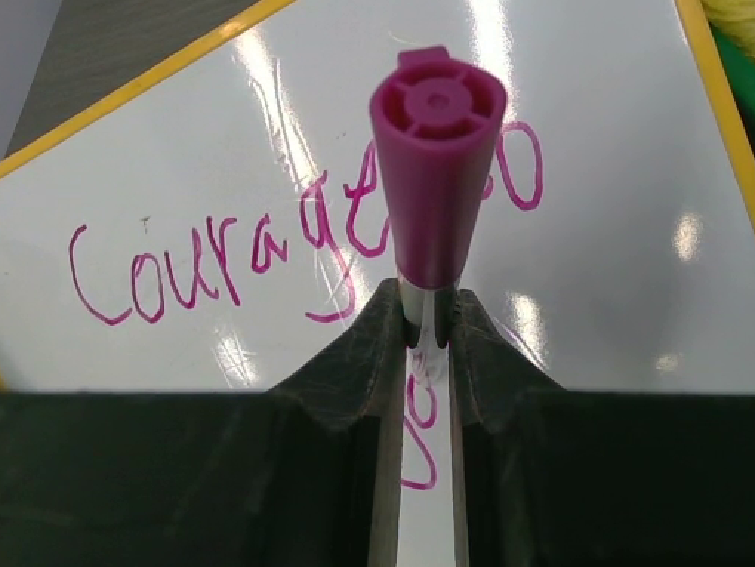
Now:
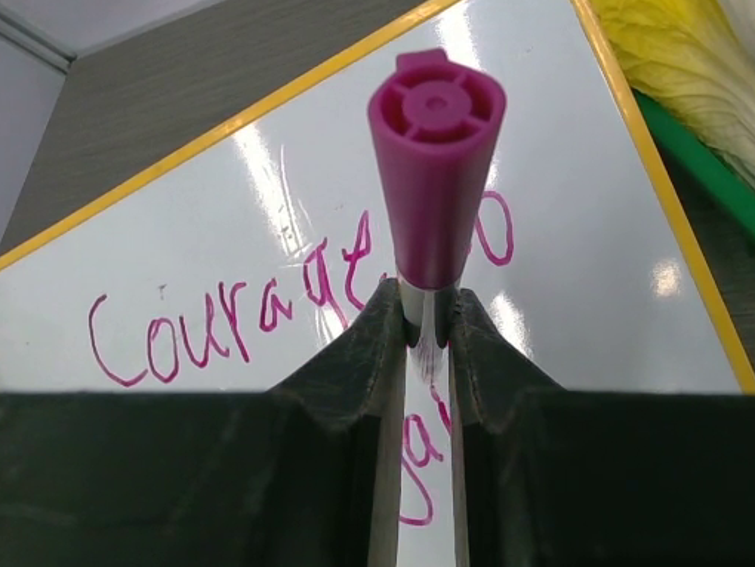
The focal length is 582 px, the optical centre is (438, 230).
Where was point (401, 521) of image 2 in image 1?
[403, 486]
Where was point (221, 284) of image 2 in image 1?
[209, 219]
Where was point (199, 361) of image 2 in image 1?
[186, 302]
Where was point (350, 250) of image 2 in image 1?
[353, 186]
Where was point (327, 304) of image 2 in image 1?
[326, 246]
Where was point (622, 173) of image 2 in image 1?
[681, 106]
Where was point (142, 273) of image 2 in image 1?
[124, 202]
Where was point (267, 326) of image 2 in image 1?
[259, 267]
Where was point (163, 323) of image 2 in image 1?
[148, 259]
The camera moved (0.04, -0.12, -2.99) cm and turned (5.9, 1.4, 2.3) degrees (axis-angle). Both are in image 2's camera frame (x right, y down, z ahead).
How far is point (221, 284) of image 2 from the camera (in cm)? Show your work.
Same point in image 1: (209, 219)
Lens distortion: small
With the camera's turn undone = (209, 219) rotated by (-5.9, -1.4, -2.3) degrees = (192, 289)
Parallax in x = 192 - 221 = -29 px
Pixels from centre = 192 - 438 = -246 px
Depth = (focal length * move right - pixels from centre * move ahead) / parallax = (582 * 0.04 - (-246) * (-2.99)) / (-29) = (23.28 - 735.54) / (-29) = -712.26 / (-29) = 24.6 cm
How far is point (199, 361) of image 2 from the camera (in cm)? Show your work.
Same point in image 1: (186, 302)
Lens distortion: small
With the camera's turn undone = (186, 302) rotated by (-5.9, -1.4, -2.3) degrees = (168, 376)
Parallax in x = 168 - 199 = -31 px
Pixels from centre = 168 - 438 = -270 px
Depth = (focal length * move right - pixels from centre * move ahead) / parallax = (582 * 0.04 - (-270) * (-2.99)) / (-31) = (23.28 - 807.3) / (-31) = -784.02 / (-31) = 25.3 cm
